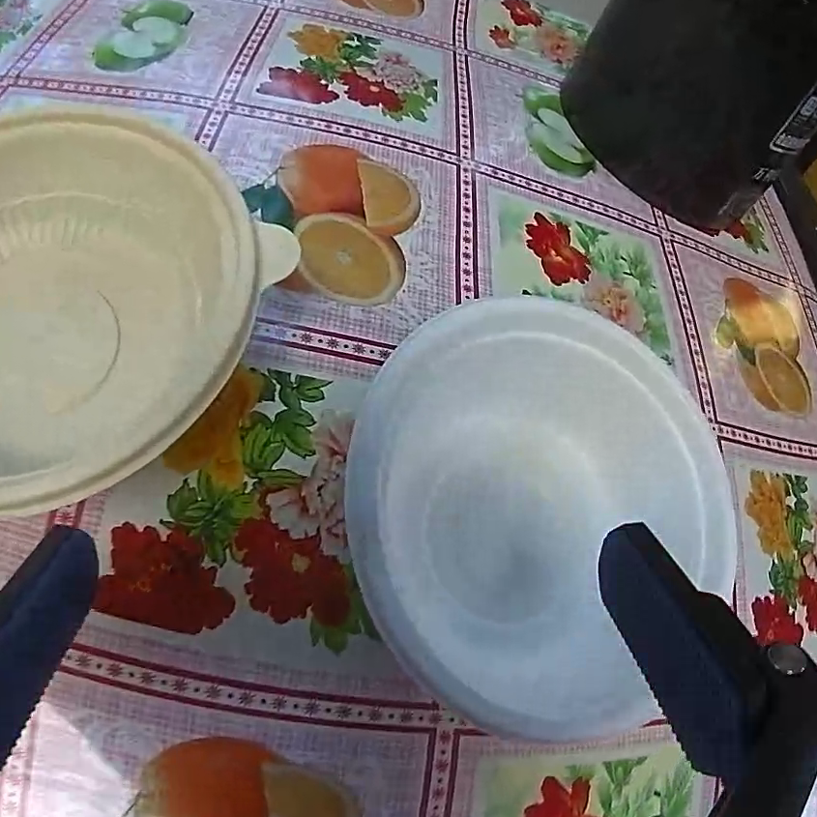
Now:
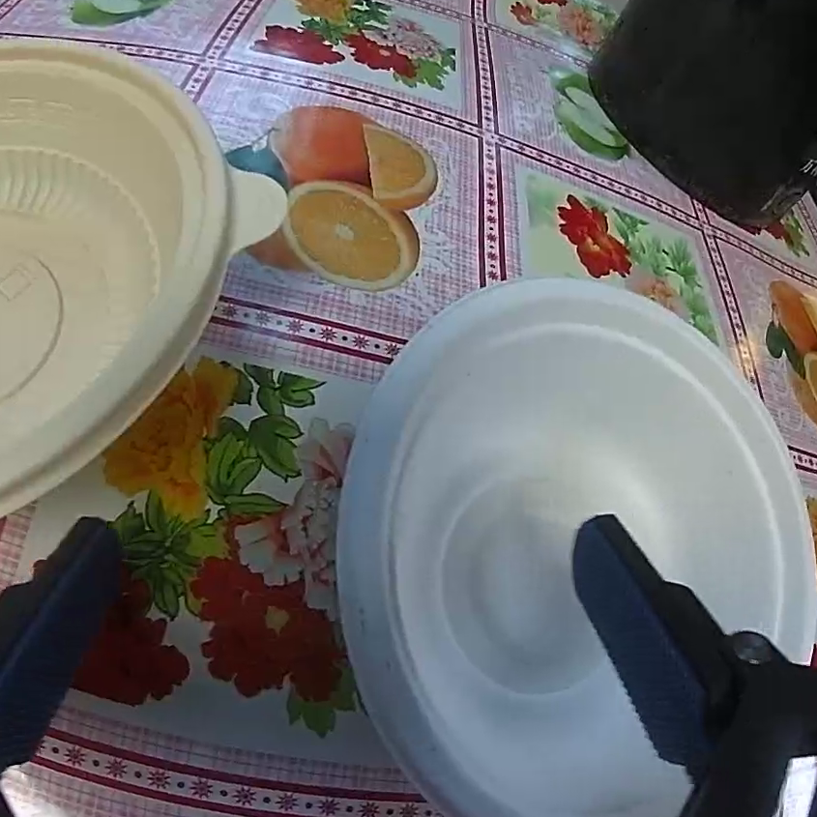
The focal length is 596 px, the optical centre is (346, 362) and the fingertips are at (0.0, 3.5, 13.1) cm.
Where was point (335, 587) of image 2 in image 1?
[344, 538]
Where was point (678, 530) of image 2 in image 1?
[622, 495]
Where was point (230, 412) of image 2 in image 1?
[259, 407]
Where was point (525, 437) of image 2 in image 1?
[493, 424]
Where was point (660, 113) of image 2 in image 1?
[622, 131]
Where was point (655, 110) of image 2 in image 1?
[617, 129]
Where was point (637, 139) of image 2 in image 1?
[602, 155]
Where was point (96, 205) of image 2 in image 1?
[142, 246]
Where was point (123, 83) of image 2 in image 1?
[161, 145]
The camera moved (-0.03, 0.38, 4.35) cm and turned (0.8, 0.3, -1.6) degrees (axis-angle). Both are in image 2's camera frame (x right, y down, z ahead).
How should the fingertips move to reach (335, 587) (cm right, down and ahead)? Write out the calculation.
Same point in image 1: (344, 538)
Lens distortion: too large to triangulate
Estimated depth ≈ 13.2 cm
Right of the camera ≈ -0.3 cm
Down from the camera ≈ 5.2 cm
From the fingertips = (right, down, depth) - fingertips = (-0.3, 5.2, 13.2) - (0.0, 3.5, 13.1) = (-0.3, 1.7, 0.1) cm
Between the fingers? maybe
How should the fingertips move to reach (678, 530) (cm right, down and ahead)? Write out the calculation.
Same point in image 1: (622, 495)
Lens distortion: too large to triangulate
Estimated depth ≈ 14.1 cm
Right of the camera ≈ 9.1 cm
Down from the camera ≈ 4.6 cm
From the fingertips = (right, down, depth) - fingertips = (9.1, 4.6, 14.1) - (0.0, 3.5, 13.1) = (9.1, 1.1, 1.0) cm
Between the fingers? no
